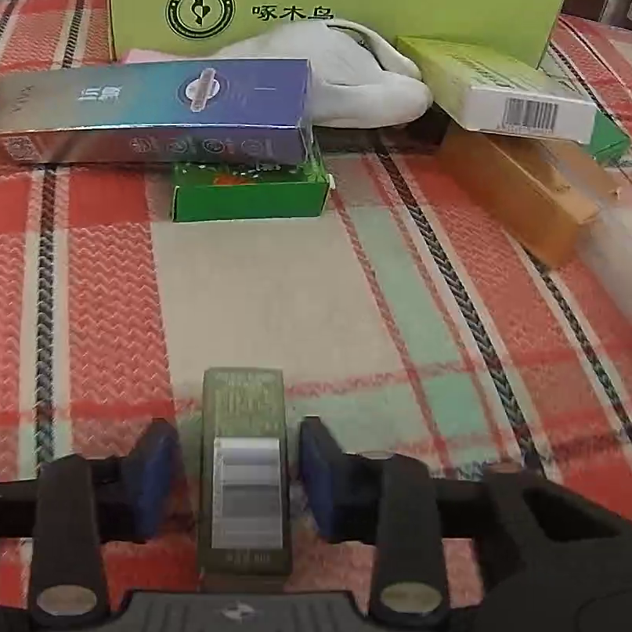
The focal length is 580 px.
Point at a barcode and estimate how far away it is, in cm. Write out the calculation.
Location: (247, 517)
Edges: (213, 493), (281, 493)
Apparent span = 281 - 213 = 68 px
Actual span ≈ 1.6 cm
Depth = focal length × actual span / apparent span = 580 × 1.6 / 68 = 13.6 cm
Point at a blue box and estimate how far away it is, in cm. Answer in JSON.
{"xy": [190, 110], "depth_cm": 20.9}
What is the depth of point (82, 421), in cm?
17.2
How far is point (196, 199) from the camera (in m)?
0.223
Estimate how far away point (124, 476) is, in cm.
10.3
